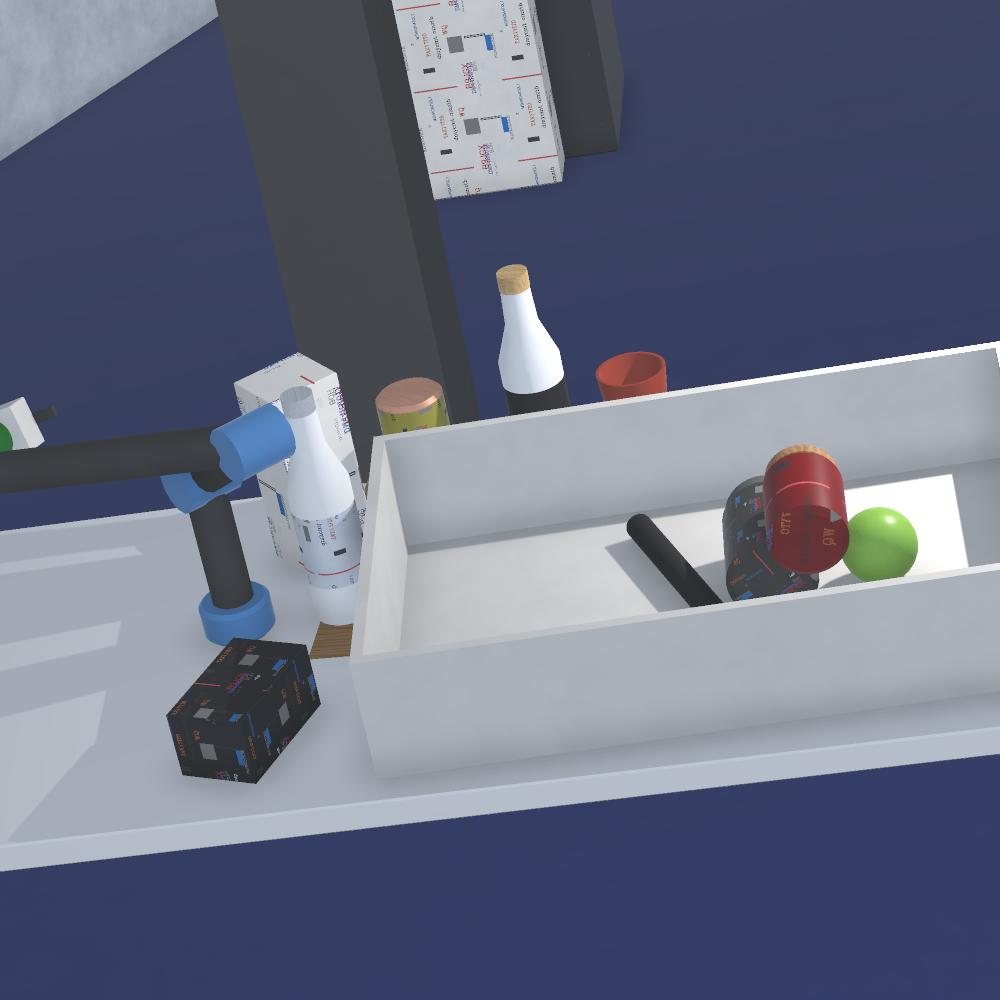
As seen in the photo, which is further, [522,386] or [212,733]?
[522,386]

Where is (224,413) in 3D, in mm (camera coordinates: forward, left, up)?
(5594, 431, 135)

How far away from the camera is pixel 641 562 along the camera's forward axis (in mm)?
3326

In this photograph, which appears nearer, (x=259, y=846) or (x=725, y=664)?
(x=725, y=664)

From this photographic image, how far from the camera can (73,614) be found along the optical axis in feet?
11.310

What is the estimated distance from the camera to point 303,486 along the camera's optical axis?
10.715ft

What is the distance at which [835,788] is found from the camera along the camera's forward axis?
441.7 cm

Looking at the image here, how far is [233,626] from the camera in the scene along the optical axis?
3324mm

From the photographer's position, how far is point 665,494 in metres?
3.398

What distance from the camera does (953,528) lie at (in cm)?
327.6

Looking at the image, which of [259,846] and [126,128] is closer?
[259,846]

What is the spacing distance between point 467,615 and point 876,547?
1.283 feet

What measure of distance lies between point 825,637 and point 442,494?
1.715 ft

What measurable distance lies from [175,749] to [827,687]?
578 millimetres

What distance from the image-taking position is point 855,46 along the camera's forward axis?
6.375 m

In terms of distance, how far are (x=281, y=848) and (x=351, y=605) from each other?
1258 millimetres

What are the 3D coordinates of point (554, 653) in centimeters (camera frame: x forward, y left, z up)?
(303.0, -4.6, -13.0)

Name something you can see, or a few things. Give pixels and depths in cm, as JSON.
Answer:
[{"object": "bottle", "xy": [322, 512], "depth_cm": 327.3}]
